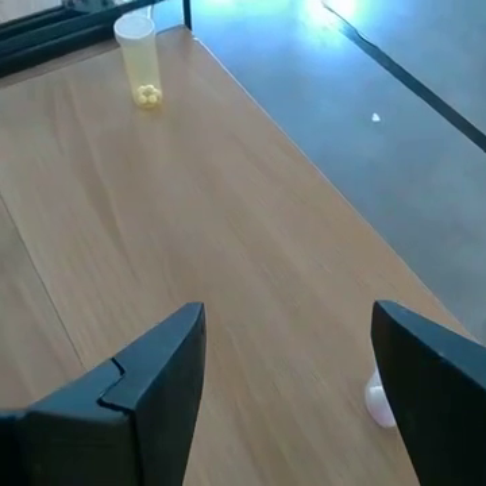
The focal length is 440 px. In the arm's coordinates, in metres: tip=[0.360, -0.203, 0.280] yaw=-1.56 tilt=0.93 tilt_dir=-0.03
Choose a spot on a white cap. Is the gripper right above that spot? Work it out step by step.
White cap: at (132, 26)
Spot straight below the gripper: (261, 425)
Gap right in the image ≈ -0.087 m
Gap up in the image ≈ 0.233 m
Image right, in the arm's axes = (cos(yaw), sin(yaw)) = (cos(-1.56), sin(-1.56)) = (0.011, -1.000)
Image up, in the arm's axes = (-sin(yaw), cos(yaw)) = (1.000, 0.011)
Move = gap right * image right + gap up * image up = -0.087 * (0.011, -1.000) + 0.233 * (1.000, 0.011) = (0.232, 0.090) m
Goal = tip + move = (0.360, -0.203) + (0.232, 0.090) = (0.592, -0.113) m
Distance to move = sqrt(0.232^2 + 0.090^2) = 0.249 m
Lined up (within 0.02 m)? 0.249 >= 0.02, so no
